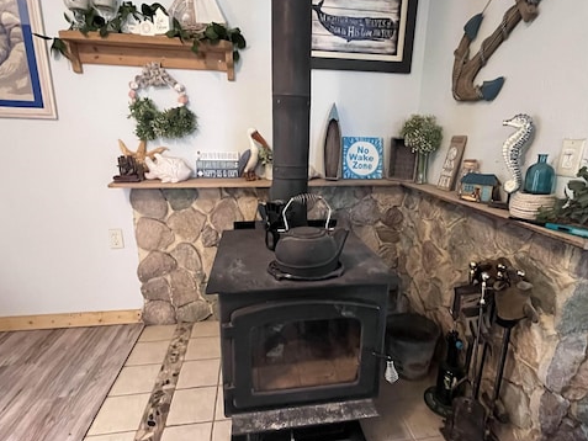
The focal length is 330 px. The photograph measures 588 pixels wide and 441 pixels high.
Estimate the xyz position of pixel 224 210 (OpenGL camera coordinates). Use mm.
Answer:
(-419, 65, -2034)

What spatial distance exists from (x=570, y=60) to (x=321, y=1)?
1285mm

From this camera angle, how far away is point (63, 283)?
207 cm

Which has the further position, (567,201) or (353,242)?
(353,242)

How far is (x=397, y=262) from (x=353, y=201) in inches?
22.2

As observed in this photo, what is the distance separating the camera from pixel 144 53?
1.80 meters

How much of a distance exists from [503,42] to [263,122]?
1.25 m

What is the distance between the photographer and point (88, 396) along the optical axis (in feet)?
5.22

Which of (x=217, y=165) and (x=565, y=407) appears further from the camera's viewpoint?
(x=217, y=165)

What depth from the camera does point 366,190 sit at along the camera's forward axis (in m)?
2.11

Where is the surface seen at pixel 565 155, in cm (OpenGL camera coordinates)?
(95, 23, -111)

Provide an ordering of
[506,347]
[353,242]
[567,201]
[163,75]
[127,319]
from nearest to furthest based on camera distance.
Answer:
1. [567,201]
2. [506,347]
3. [353,242]
4. [163,75]
5. [127,319]

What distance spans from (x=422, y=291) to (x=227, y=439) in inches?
51.9

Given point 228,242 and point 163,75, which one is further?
point 163,75

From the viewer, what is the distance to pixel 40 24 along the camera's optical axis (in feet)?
5.58

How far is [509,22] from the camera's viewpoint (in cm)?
131

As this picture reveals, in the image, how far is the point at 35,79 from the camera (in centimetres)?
176

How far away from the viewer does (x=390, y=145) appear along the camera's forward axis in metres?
2.10

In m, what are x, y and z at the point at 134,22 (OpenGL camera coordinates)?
(-0.82, 1.03, -1.73)

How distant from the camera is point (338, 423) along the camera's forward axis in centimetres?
131

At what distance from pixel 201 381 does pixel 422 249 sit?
4.69ft

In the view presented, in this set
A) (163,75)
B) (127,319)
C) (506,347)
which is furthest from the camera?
(127,319)

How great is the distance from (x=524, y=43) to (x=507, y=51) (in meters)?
0.09
